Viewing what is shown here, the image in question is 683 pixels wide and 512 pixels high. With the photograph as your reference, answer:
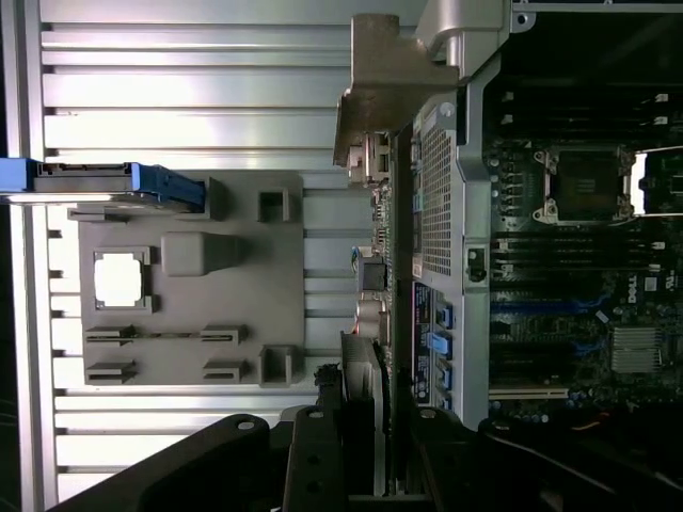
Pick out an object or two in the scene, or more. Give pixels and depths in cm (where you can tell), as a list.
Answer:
- gpu [377, 267]
- case wall [438, 213]: 30.9 cm

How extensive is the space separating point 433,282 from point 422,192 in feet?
0.273

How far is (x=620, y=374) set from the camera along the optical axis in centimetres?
40.8

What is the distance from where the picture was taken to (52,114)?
40.9 centimetres

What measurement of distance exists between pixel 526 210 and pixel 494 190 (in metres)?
0.037

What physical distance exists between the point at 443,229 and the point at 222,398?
282mm

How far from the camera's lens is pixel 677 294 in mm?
405

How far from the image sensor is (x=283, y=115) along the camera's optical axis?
407 millimetres

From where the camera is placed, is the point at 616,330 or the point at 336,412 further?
the point at 616,330

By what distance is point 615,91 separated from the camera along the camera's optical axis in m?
0.390

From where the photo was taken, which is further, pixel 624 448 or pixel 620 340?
pixel 620 340

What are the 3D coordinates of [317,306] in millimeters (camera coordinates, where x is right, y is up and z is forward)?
(-23, -45, 419)

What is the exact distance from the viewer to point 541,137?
392 millimetres

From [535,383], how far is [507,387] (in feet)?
0.094

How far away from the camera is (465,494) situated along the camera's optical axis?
7.4cm

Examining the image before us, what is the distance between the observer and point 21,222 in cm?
41.0

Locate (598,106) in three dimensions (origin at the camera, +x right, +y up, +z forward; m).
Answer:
(0.243, 0.146, 0.391)

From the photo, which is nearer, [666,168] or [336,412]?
[336,412]
